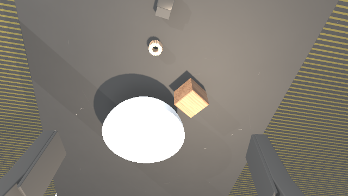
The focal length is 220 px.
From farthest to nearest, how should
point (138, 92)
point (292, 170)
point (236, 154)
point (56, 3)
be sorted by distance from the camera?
1. point (292, 170)
2. point (236, 154)
3. point (138, 92)
4. point (56, 3)

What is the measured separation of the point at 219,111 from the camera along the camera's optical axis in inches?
20.41

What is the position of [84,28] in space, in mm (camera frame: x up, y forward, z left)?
(128, 404, 164)

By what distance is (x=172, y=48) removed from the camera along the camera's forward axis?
428 millimetres

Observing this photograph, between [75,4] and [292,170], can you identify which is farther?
[292,170]

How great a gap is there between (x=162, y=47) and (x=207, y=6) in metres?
0.109

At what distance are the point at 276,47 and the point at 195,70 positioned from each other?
0.165 metres

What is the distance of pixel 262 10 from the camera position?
38.9 cm

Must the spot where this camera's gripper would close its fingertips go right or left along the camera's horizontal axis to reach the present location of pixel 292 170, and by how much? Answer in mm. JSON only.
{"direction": "right", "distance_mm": 1072}

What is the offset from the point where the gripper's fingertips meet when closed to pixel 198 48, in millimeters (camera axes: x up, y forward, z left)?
(123, 302, -59)

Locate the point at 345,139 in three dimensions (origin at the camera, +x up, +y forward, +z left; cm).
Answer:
(-33.0, 173.2, -136.1)

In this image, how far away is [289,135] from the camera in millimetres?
1699

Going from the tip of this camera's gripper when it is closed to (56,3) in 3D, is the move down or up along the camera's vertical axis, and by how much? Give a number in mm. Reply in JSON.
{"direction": "up", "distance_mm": 190}

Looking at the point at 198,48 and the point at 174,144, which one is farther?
the point at 174,144

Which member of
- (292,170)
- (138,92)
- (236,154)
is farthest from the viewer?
(292,170)

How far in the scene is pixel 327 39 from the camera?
1262mm

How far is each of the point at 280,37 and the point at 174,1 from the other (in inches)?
8.40

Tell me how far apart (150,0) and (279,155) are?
1841 mm

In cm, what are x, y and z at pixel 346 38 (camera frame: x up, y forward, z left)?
(34.6, 125.7, -99.1)

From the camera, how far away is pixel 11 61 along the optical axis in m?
1.320

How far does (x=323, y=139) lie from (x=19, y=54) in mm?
2223

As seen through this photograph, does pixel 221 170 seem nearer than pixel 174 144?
No

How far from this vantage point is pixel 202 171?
64.7 cm

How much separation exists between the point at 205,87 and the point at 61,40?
0.303 metres

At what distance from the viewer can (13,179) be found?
0.314ft

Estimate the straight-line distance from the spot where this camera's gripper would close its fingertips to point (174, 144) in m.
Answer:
0.389

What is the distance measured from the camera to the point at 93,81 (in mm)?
468
